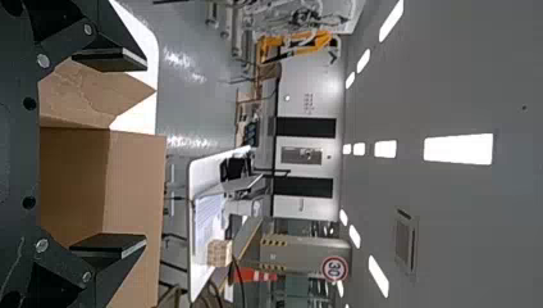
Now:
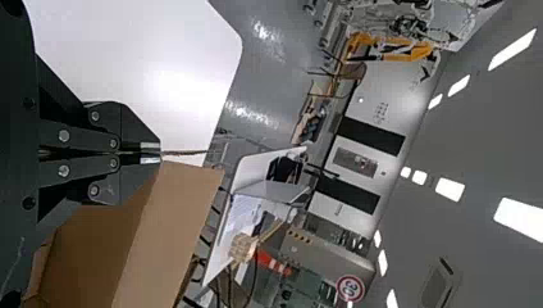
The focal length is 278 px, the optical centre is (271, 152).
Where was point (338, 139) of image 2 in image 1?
[279, 139]
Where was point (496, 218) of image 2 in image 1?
[425, 158]
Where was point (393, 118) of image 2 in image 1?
[321, 105]
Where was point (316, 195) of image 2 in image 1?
[277, 199]
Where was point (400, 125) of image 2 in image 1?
[328, 109]
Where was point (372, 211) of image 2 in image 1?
[330, 194]
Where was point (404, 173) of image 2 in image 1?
[345, 151]
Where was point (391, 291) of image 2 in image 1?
[370, 258]
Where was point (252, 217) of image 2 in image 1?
[220, 221]
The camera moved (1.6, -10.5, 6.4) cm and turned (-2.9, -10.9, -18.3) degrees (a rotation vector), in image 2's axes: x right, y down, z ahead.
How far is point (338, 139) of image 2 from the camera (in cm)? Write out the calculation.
Match in image 1: (279, 139)
Lens distortion: small
Corrected for the turn = (279, 139) rotated by (2.9, 10.9, 18.3) degrees = (338, 136)
Disparity in y = 136 − 139 = -3 px, too small to triangulate
Depth ≈ 961.6 cm
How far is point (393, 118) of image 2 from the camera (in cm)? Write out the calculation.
Match in image 1: (321, 105)
Lens distortion: small
Corrected for the turn = (321, 105) rotated by (2.9, 10.9, 18.3) degrees = (394, 116)
Disparity in y = 116 − 118 = -2 px, too small to triangulate
Depth ≈ 905.0 cm
